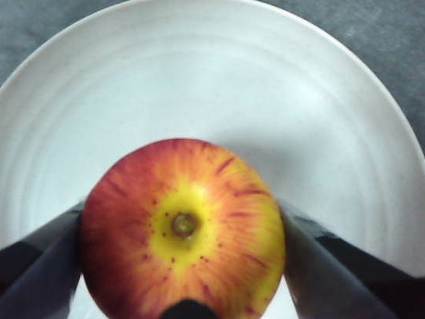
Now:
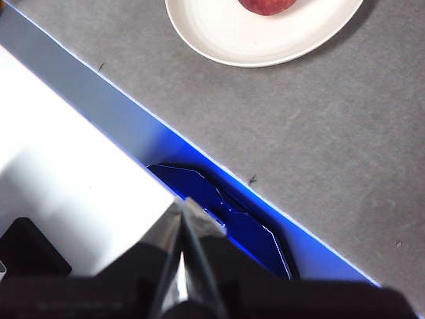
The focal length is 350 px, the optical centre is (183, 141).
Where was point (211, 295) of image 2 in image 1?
on the gripper
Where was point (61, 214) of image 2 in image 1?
out of view
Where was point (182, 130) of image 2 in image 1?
out of view
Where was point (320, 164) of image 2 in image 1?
out of view
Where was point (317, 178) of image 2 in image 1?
out of view
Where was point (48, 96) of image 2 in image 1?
out of view
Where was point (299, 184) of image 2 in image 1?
out of view
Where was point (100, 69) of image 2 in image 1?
out of view
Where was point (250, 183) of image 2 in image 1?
out of view
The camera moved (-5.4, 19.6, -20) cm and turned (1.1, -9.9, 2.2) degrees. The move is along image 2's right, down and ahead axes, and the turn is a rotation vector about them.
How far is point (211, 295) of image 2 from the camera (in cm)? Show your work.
Match in image 1: it moves with the camera, so can't triangulate
Depth ≈ 7.9 cm
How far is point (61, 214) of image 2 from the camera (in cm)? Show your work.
Match in image 1: out of view, so can't triangulate
Depth ≈ 38.3 cm
